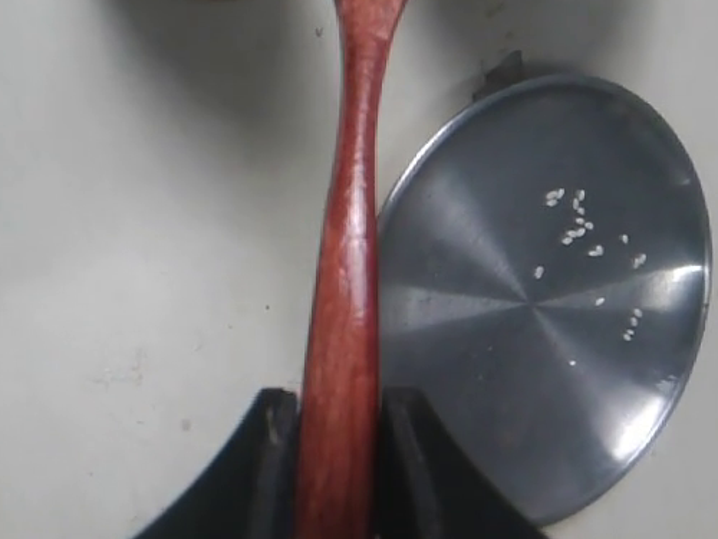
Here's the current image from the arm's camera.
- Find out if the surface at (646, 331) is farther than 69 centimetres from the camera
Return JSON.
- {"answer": false}
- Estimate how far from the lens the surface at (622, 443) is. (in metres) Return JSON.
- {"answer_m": 0.352}
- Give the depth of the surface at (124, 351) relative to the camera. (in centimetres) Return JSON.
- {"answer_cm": 23.7}
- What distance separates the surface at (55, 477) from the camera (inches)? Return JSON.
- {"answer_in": 9.1}
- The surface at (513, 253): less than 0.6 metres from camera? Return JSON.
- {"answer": true}
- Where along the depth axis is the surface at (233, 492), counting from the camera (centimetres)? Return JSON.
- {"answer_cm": 8.3}
